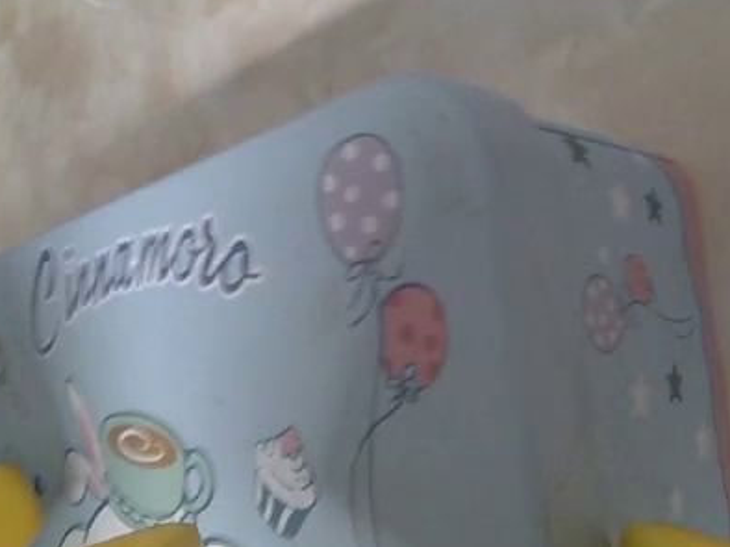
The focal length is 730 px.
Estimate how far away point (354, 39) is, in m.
0.200
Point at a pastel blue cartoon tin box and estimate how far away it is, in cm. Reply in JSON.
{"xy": [391, 345], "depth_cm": 9.2}
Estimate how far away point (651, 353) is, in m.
0.115
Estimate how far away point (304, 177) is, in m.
0.102
